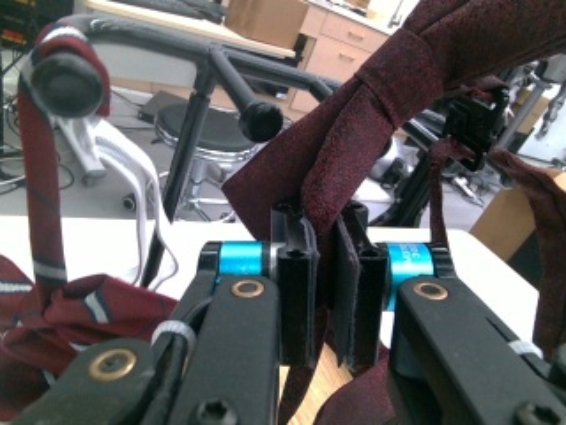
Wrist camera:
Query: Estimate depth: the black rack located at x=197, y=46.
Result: It's 13.5 cm away.
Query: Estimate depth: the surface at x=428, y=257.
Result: It's 8.4 cm away.
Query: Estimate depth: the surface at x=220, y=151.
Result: It's 110.2 cm away.
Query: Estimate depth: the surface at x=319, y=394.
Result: It's 25.6 cm away.
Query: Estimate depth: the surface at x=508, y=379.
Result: It's 5.0 cm away.
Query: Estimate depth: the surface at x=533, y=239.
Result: It's 192.4 cm away.
